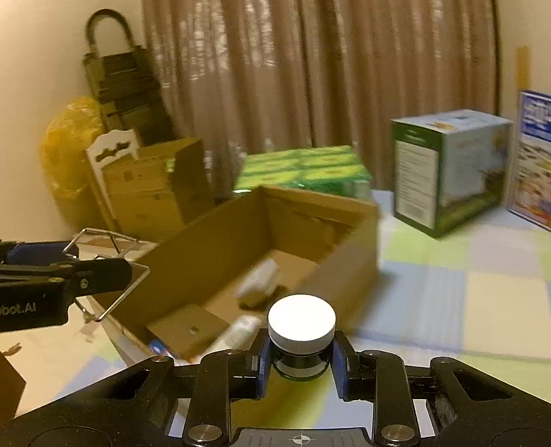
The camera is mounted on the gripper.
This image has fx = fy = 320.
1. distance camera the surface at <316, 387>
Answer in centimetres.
33.6cm
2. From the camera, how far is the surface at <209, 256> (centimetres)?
49.0cm
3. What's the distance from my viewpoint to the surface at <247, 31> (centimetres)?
148.7cm
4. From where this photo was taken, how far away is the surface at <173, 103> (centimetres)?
190.4cm
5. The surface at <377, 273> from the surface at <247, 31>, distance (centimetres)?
150.2cm
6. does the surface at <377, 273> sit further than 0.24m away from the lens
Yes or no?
Yes
